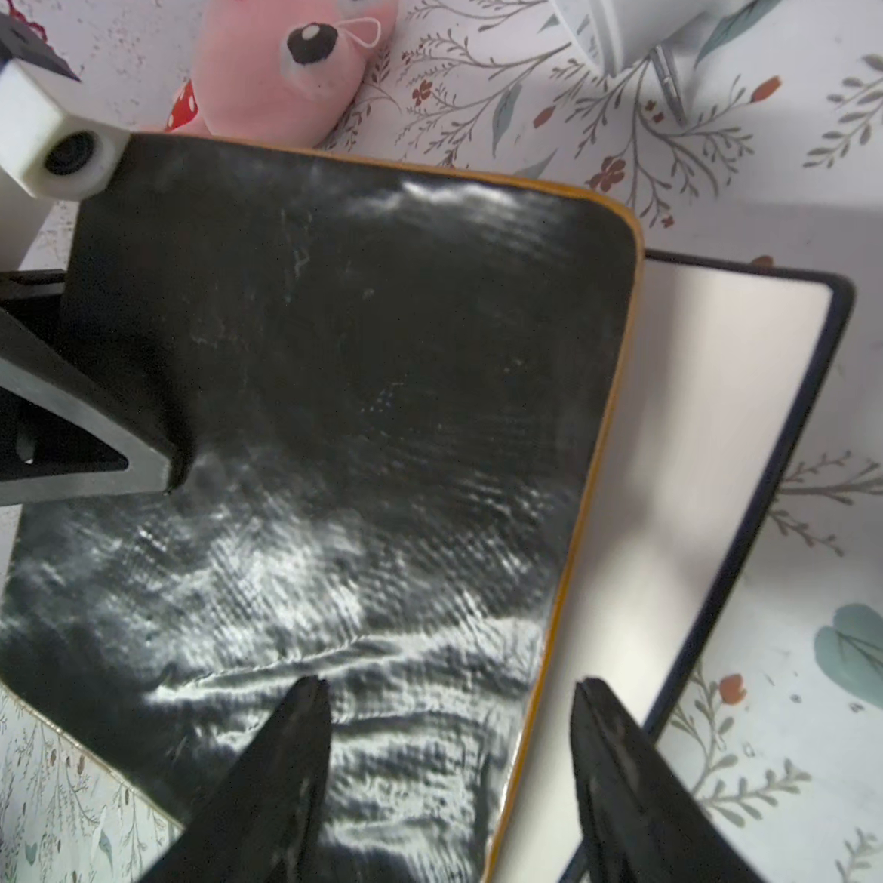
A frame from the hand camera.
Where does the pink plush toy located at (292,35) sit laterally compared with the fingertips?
7.9 centimeters left
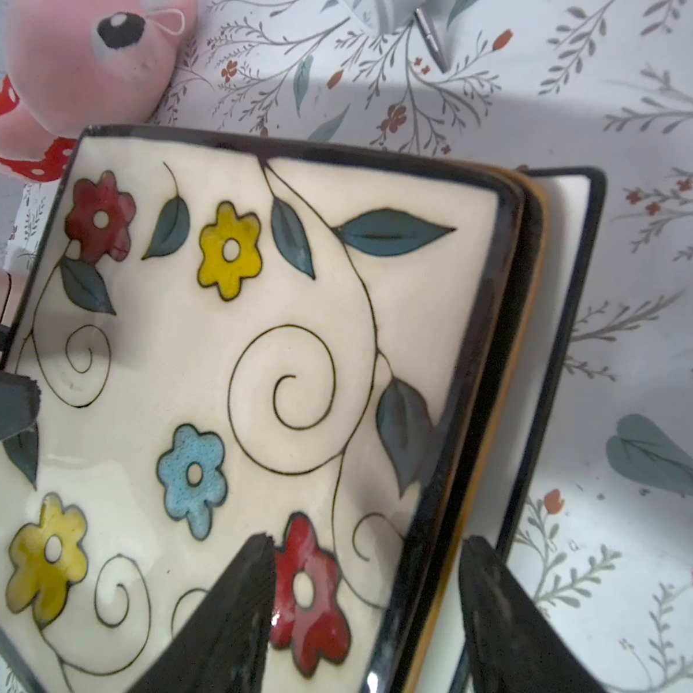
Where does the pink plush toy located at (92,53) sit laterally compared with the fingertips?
16.1 centimeters left
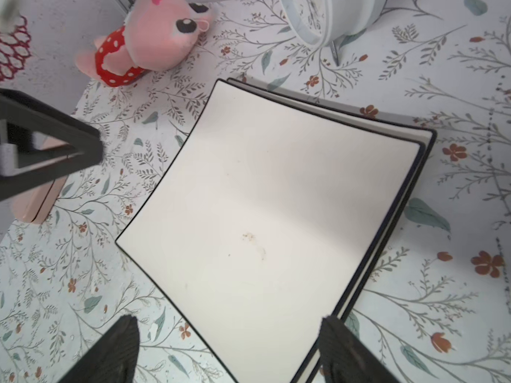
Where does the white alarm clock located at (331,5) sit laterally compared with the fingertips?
8.8 centimeters right
